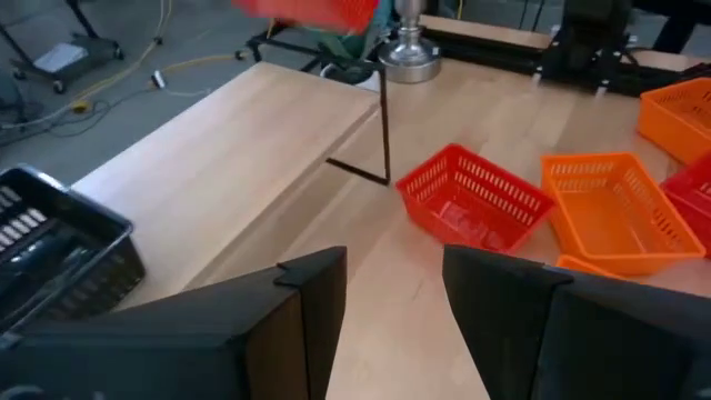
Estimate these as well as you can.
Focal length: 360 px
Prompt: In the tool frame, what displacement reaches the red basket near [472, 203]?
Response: The fingertips will meet the red basket near [472, 203] after a gripper-frame move of 143 millimetres to the right, 111 millimetres down and 362 millimetres forward.

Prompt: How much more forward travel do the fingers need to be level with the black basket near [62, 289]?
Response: That'd be 77 millimetres.

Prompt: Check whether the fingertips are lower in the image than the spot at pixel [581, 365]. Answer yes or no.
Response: No.

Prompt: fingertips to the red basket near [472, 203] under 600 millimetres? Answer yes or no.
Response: yes

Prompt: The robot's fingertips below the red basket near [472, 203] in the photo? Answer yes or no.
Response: Yes.

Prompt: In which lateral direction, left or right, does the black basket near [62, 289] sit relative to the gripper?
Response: Left, as far as I can tell.

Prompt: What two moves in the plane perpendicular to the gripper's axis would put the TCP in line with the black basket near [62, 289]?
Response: Move the gripper 179 millimetres to the left and 60 millimetres down.

